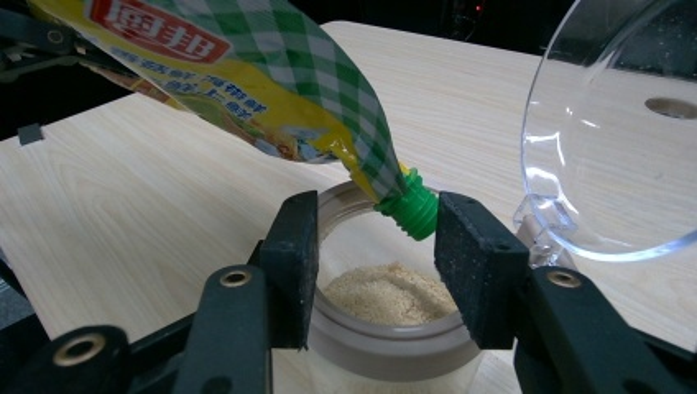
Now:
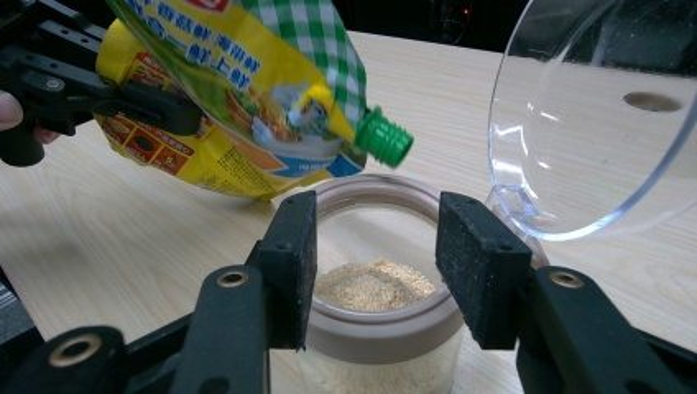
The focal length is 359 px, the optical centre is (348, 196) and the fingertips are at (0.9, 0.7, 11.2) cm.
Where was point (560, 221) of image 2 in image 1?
[603, 238]
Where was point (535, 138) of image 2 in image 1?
[573, 146]
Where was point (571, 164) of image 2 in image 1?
[616, 177]
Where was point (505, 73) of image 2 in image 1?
[542, 77]
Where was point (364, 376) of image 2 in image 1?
[378, 392]
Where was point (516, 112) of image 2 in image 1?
[553, 118]
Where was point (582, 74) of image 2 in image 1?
[630, 82]
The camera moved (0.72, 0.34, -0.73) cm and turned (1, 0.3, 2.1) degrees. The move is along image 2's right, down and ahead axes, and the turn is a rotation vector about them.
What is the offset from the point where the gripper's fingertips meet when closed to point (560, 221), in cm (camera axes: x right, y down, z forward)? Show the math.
In image 1: (603, 238)
Lens distortion: small
Corrected for the turn = (603, 238) rotated by (-1, -0.3, -2.1) degrees = (602, 235)
Shift in x = 602 - 560 = 42 px
Pixels from centre = 602 - 348 = 254 px
Depth = (focal length × move right - pixels from centre × move ahead) / shift = (359 × 0.72 - 254 × (-0.73)) / 42 = (258.48 - (-185.42)) / 42 = 443.9 / 42 = 10.6 cm
Right of the camera = (x - centre x) × depth / focal length = (560 - 348) × 10.6 / 359 = 6.3 cm
Down from the camera = (y - centre y) × depth / focal length = (221 - 196) × 10.6 / 359 = 0.7 cm
From the fingertips = (right, down, depth) - fingertips = (6.3, 0.7, 10.6) - (0.9, 0.7, 11.2) = (5.4, 0.0, -0.6) cm
Would closing now pinch that exact spot? no
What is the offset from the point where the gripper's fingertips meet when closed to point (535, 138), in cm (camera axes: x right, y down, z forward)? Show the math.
In image 1: (573, 146)
Lens distortion: small
Corrected for the turn = (573, 146) rotated by (-1, -0.3, -2.1) degrees = (568, 144)
Shift in x = 568 - 535 = 33 px
Pixels from centre = 568 - 348 = 220 px
Depth = (focal length × move right - pixels from centre × move ahead) / shift = (359 × 0.72 - 220 × (-0.73)) / 33 = (258.48 - (-160.6)) / 33 = 419.08 / 33 = 12.7 cm
Right of the camera = (x - centre x) × depth / focal length = (535 - 348) × 12.7 / 359 = 6.6 cm
Down from the camera = (y - centre y) × depth / focal length = (138 - 196) × 12.7 / 359 = -2.1 cm
From the fingertips = (right, down, depth) - fingertips = (6.6, -2.1, 12.7) - (0.9, 0.7, 11.2) = (5.7, -2.8, 1.5) cm
Would closing now pinch that exact spot? no
